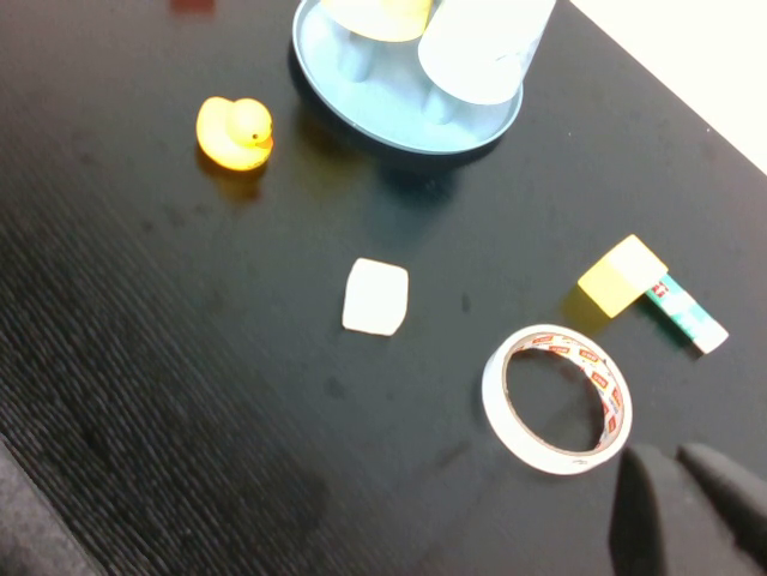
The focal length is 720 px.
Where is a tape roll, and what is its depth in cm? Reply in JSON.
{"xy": [560, 341], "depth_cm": 47.9}
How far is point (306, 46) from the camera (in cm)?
57.4
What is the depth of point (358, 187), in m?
0.524
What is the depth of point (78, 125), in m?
0.480
